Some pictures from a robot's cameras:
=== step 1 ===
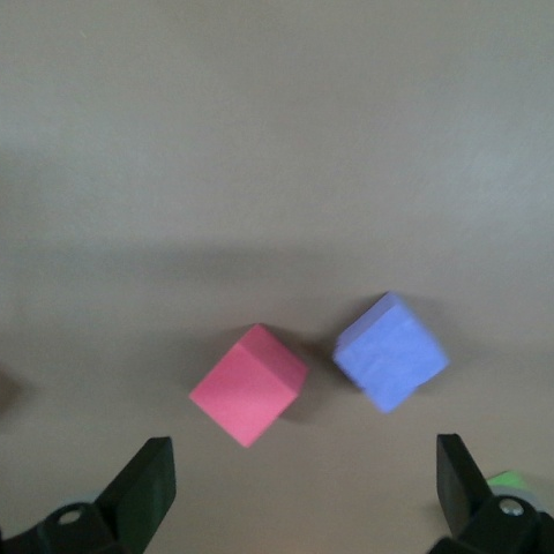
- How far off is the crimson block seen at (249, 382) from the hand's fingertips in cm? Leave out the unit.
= 16.7
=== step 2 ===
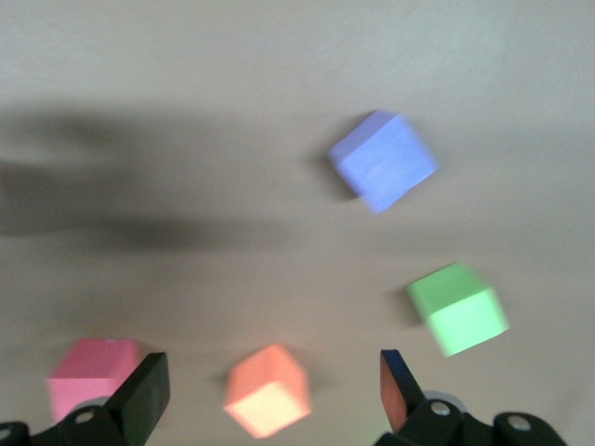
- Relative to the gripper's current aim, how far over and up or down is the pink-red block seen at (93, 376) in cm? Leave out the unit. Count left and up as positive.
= 18.5, -10.6
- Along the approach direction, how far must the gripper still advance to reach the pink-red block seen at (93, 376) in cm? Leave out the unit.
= 16.8
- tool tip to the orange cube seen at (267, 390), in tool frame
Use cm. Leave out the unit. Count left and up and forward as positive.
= 2.0, -13.3, 18.8
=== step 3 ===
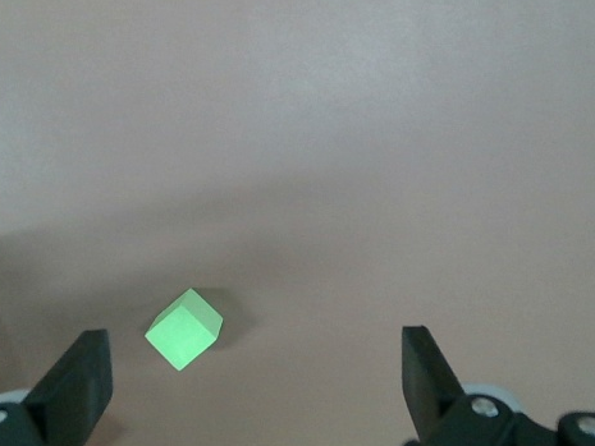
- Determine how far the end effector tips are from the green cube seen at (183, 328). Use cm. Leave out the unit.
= 44.6
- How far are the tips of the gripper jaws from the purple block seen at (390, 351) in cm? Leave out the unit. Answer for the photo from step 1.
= 16.2
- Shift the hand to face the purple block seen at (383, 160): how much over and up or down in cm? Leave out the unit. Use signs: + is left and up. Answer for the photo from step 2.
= -8.0, 9.6
